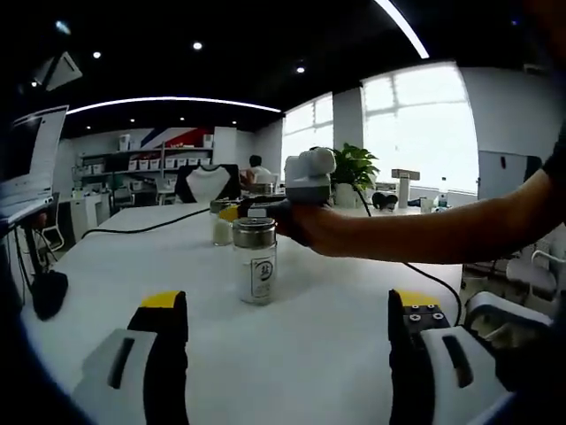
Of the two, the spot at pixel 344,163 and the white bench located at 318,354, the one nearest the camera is the white bench located at 318,354.
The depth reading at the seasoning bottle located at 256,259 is 16.8 centimetres.
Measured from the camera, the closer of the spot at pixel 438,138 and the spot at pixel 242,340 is the spot at pixel 242,340.
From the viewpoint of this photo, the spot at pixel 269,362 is 10.4 centimetres away.
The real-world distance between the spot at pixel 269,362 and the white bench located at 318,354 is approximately 3.9 centimetres.
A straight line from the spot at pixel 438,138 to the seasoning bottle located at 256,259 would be 255.5 centimetres long.
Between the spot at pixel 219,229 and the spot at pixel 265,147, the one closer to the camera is the spot at pixel 219,229.
